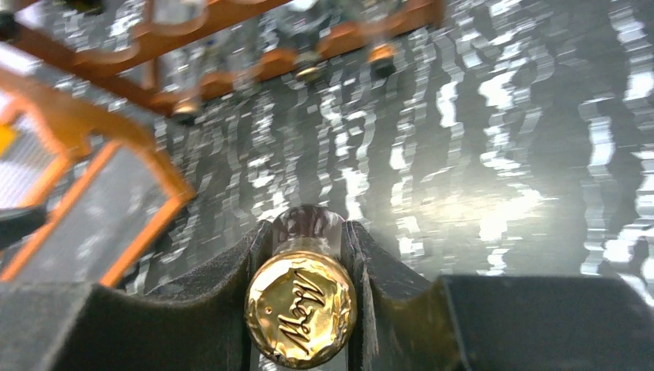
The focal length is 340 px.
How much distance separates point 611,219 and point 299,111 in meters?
0.360

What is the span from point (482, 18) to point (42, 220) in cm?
45.0

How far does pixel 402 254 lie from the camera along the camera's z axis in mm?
372

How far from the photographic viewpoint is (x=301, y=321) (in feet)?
0.275

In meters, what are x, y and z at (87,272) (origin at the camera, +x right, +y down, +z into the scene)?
(-0.383, 0.139, 0.529)

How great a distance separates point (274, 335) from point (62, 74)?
0.777m

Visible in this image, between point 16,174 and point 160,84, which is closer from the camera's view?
point 16,174

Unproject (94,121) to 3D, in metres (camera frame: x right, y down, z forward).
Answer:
(-0.302, -0.083, 0.432)

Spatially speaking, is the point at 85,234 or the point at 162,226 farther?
the point at 85,234

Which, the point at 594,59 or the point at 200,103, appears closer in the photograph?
the point at 594,59

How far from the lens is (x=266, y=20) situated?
48.6 cm

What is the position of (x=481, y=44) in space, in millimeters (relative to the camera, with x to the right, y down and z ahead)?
(177, -161, 382)

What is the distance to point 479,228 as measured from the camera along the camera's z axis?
0.349 m

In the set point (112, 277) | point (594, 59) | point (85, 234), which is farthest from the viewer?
point (85, 234)

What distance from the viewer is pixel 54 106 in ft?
1.274

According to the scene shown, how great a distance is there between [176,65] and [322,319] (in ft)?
1.526

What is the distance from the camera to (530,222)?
1.095 feet

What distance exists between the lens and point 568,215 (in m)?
0.324

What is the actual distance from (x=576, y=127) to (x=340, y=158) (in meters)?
0.251

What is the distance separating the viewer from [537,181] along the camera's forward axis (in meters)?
0.338

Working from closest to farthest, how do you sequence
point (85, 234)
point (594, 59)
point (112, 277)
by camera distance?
point (594, 59) < point (112, 277) < point (85, 234)

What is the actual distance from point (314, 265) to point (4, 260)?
77.4 cm

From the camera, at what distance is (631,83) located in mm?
325
